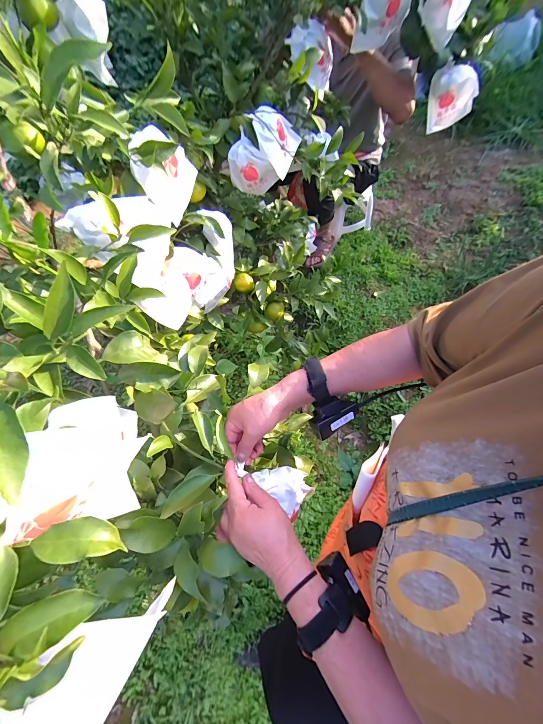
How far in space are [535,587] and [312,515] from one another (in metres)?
0.944

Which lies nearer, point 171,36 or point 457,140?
point 171,36

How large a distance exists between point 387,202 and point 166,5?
1404mm

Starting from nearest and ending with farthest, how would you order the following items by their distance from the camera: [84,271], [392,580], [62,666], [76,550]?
[62,666], [76,550], [392,580], [84,271]

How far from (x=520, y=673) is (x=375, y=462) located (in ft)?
0.875

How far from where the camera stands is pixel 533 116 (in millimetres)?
1922

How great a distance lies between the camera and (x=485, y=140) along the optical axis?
1.953 m

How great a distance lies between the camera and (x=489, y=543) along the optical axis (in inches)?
8.46

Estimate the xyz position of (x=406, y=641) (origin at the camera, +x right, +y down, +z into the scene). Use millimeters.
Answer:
(101, 209, 228)

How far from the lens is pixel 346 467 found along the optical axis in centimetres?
127.2

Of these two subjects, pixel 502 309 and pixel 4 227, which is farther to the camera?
pixel 4 227

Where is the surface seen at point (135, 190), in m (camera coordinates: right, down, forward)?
(-0.273, -0.342, 0.609)

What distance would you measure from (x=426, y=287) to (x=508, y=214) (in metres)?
0.691

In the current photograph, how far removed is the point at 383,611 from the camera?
25.5cm

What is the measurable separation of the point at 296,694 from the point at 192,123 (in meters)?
1.206

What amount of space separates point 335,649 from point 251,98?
117.0cm

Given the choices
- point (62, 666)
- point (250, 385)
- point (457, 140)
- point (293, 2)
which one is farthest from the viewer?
point (457, 140)

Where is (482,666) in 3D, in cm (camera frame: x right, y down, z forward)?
(12.7, 18.2, 18.3)

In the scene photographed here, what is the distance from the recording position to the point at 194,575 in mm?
388

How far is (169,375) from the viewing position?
43.1 cm

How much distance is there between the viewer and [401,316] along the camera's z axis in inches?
55.45

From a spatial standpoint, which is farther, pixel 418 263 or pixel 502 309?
pixel 418 263

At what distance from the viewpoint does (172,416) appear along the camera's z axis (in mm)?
464
